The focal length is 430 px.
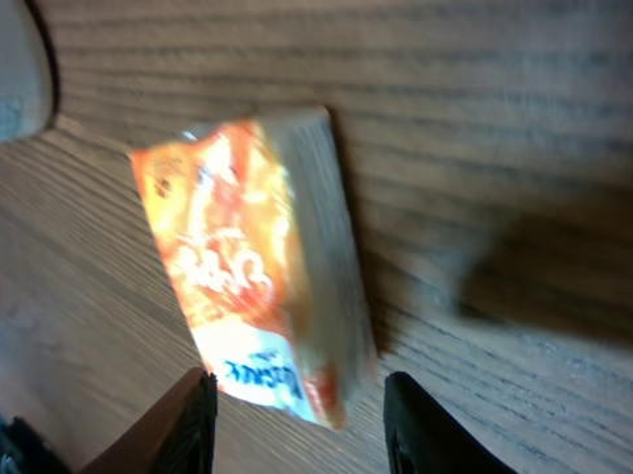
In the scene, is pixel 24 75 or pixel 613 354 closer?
pixel 613 354

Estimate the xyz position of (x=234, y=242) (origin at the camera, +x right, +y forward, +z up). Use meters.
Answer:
(-0.019, 0.096, -0.001)

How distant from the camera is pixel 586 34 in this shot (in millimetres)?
71

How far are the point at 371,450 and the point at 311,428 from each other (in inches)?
0.96

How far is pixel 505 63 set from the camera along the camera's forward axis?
7.9 cm

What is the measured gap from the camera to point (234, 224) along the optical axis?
0.10 meters

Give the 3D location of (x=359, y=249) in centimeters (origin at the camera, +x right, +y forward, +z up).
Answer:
(1.1, 11.3, -0.3)

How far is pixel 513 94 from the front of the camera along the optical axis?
0.08 meters

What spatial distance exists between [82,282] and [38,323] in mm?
103

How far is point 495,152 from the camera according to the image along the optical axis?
0.09 m

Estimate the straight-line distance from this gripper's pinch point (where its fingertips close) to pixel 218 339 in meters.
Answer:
0.03

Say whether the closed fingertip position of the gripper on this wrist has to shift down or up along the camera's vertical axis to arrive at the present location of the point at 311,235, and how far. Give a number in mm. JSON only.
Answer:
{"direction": "up", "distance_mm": 35}

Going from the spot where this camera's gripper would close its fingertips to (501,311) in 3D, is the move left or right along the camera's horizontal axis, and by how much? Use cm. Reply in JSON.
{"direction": "right", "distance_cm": 4.4}

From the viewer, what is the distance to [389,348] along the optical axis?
12.0 centimetres

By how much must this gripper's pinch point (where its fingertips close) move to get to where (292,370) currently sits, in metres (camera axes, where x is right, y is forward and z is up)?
(-0.004, 0.006, 0.003)

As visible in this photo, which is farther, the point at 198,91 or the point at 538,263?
the point at 198,91

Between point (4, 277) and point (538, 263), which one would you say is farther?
point (4, 277)

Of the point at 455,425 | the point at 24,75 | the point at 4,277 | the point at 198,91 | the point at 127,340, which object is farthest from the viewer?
the point at 4,277

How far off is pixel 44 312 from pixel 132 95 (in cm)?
20.4

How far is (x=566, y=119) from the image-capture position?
0.08 m

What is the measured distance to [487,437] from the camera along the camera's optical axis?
4.43 inches

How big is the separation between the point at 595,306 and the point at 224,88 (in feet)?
0.34

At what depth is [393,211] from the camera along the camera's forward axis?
0.10m

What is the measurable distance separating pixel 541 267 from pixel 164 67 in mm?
116

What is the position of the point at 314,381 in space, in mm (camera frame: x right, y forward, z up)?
(-1, 99, -33)

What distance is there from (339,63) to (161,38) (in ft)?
0.20

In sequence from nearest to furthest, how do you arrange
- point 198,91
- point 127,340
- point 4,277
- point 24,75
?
1. point 198,91
2. point 24,75
3. point 127,340
4. point 4,277
